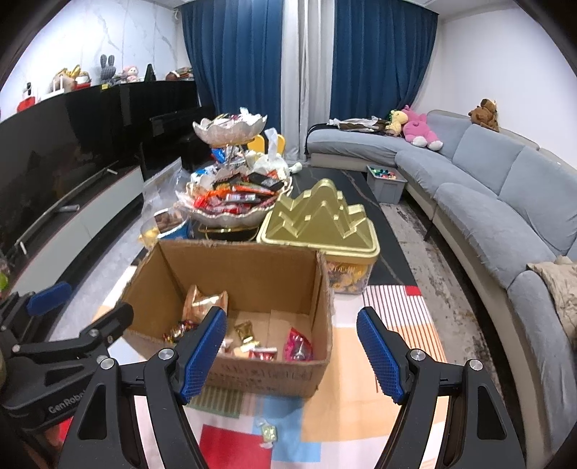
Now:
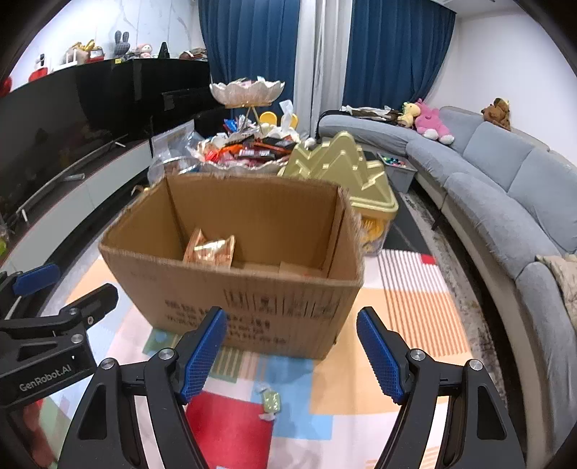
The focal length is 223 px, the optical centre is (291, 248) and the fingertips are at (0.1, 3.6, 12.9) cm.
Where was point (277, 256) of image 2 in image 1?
[268, 306]
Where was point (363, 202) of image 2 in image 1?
[345, 250]
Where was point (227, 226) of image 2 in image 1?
[220, 282]
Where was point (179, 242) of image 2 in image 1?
[179, 299]
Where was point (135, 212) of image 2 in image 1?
[135, 284]
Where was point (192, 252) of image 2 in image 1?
[190, 307]
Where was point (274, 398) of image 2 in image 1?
[271, 430]
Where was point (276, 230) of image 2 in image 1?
[263, 287]
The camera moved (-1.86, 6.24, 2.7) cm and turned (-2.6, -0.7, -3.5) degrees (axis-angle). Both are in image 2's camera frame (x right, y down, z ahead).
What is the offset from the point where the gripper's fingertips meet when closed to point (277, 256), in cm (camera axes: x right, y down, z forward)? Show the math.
Same point in image 1: (268, 306)
Lens distortion: small
Corrected for the turn = (268, 306) rotated by (2.6, 0.7, 3.5) degrees = (268, 294)
Shift in y = 294 - 256 = 38 px
Pixels from centre = 294 - 248 = 46 px
Depth = (focal length * move down - pixels from centre * move ahead) / shift = (223 * 6.24 - 46 * 2.7) / 38 = (1391.52 - 124.2) / 38 = 1267.32 / 38 = 33.4 cm
Right of the camera = (x - centre x) * depth / focal length = (277 - 291) * 33.4 / 223 = -2.1 cm
Down from the camera = (y - centre y) * depth / focal length = (256 - 248) * 33.4 / 223 = 1.2 cm
From the fingertips = (right, down, depth) - fingertips = (-2.1, 1.2, 33.4) - (0.1, 3.6, 12.9) = (-2.2, -2.4, 20.5) cm
If I closed now, would that point be between the fingertips? no
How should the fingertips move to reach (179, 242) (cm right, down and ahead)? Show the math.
Same point in image 1: (179, 299)
Lens distortion: too large to triangulate
Estimated depth ~ 30.9 cm
Right of the camera ~ -17.1 cm
Down from the camera ~ -0.8 cm
From the fingertips = (right, down, depth) - fingertips = (-17.1, -0.8, 30.9) - (0.1, 3.6, 12.9) = (-17.2, -4.4, 18.0) cm
If I closed now, would that point be between the fingertips? no
